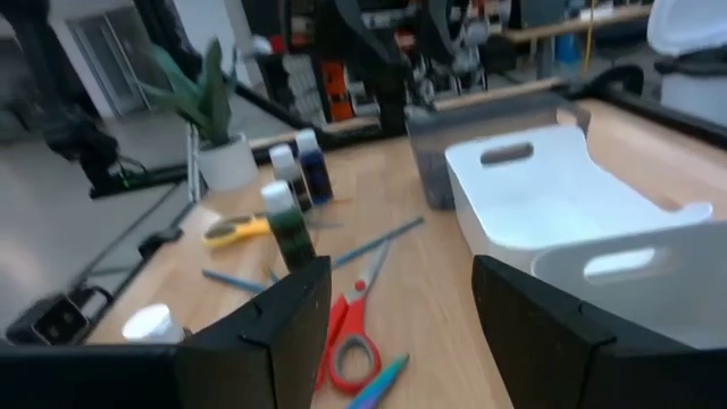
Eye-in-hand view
Input: Which has less clearance from the photo's top edge, the black-and-red scissors or the white cap @ (278, 199)? Return JSON.
Output: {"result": "the white cap"}
Input: Treating the image as a 2D array with row 0 at the bottom, is the black-and-red scissors in a lower-numbered row than the white cap @ (278, 199)? Return JSON.
Output: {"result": "yes"}
